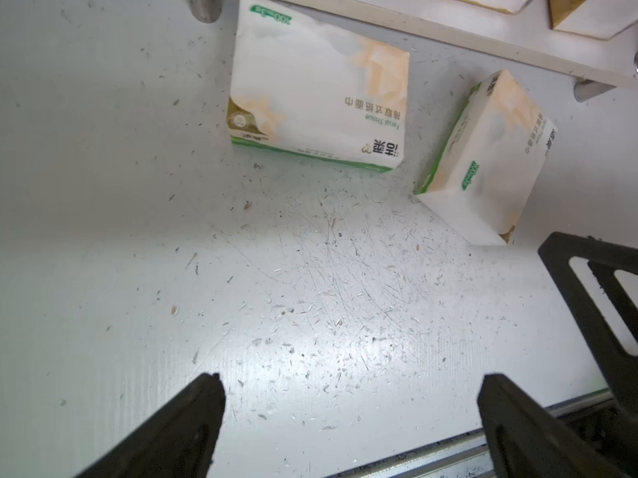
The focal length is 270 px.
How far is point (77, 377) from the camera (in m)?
0.19
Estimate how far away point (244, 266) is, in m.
0.23
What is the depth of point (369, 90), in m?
0.21
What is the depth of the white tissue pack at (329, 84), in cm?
19.6
